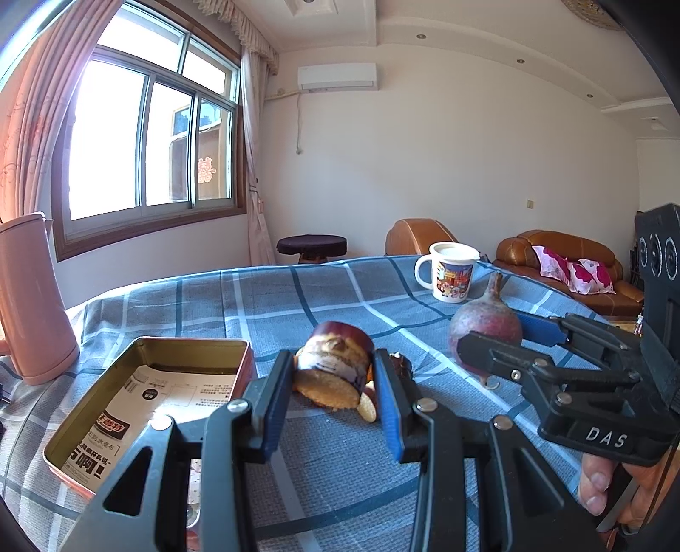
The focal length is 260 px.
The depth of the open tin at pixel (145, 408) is 0.19 metres.
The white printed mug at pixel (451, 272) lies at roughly 0.43 metres from the camera.
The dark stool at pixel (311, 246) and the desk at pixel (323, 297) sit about 1.66 metres from each other.
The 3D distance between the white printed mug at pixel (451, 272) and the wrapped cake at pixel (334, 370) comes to 0.40 metres.
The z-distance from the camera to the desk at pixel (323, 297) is 0.45 metres.
